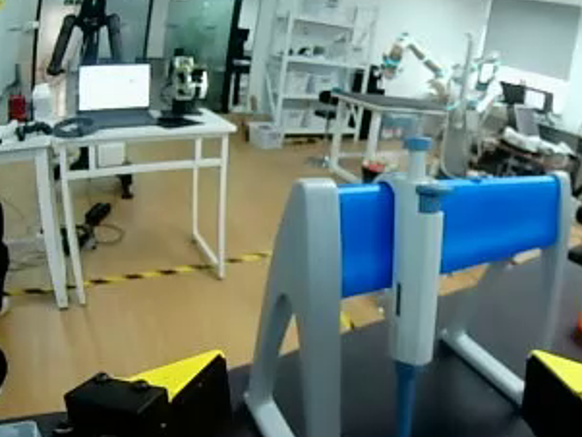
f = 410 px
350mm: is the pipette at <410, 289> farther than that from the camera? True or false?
false
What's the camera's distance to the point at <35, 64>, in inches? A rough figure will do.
173in
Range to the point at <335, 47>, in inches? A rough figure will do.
187in
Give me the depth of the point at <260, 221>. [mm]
2657mm
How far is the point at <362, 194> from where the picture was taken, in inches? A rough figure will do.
10in
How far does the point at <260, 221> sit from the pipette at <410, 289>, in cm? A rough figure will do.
243cm
